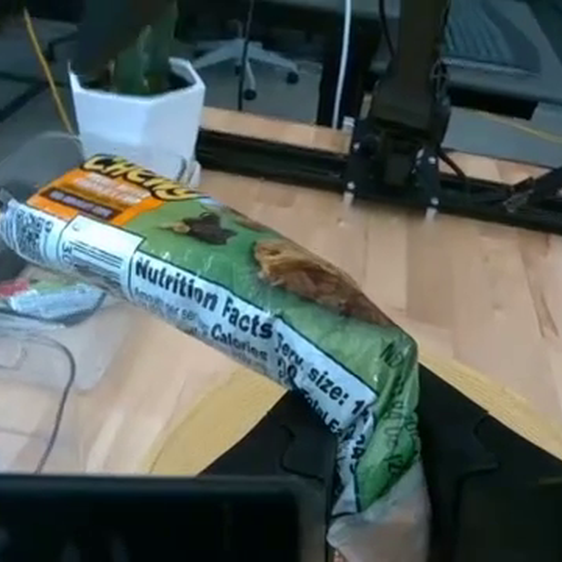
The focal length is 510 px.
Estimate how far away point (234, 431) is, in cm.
40.5
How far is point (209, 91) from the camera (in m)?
2.930
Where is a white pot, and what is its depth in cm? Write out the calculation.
Position in the image: (124, 122)
Edge pixels: (77, 121), (199, 121)
Size in the image = 199 - 77 = 122 px
True size ~ 12.4 cm
Distance from the camera = focal length * true size / size in the image = 510 * 12.4 / 122 = 51.8 cm
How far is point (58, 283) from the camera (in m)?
0.460
